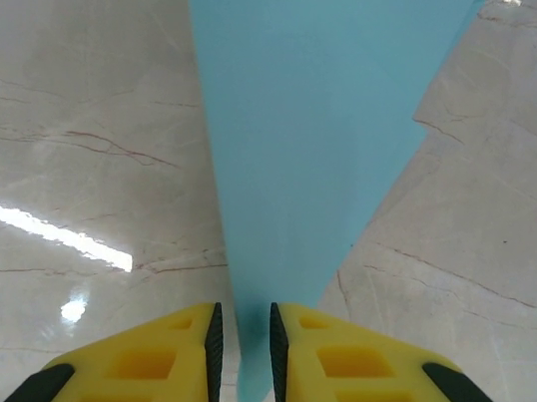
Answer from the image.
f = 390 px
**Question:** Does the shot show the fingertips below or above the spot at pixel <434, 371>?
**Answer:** above

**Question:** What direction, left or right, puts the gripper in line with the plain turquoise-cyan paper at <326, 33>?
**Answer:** right

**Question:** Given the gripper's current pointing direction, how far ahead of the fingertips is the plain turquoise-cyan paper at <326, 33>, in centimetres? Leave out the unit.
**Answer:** 4.9

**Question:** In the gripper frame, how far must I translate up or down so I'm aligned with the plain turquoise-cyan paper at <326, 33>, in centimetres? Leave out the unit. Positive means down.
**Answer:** -6.0

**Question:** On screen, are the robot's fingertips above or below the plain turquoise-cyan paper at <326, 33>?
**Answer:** below

